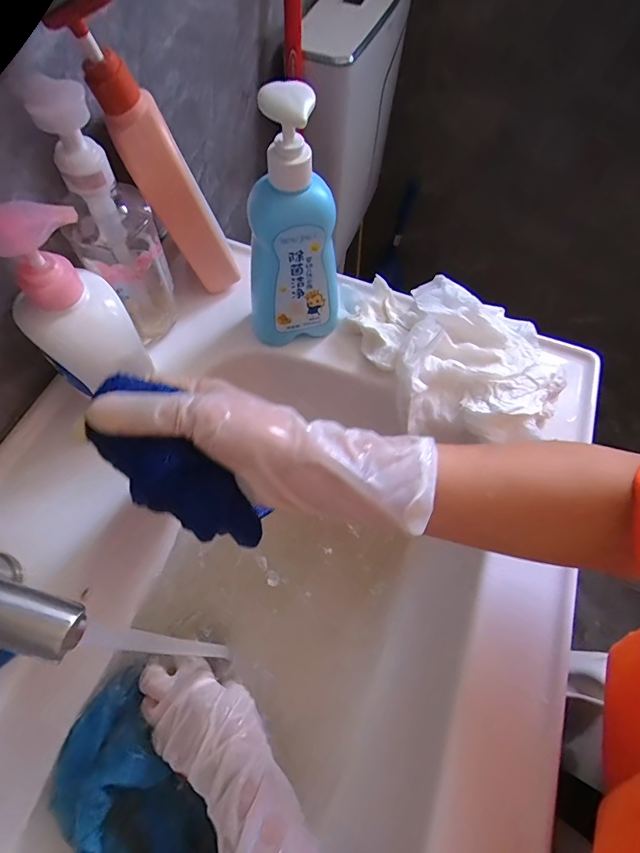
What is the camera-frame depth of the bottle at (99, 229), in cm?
34.3
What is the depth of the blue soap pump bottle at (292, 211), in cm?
34.6
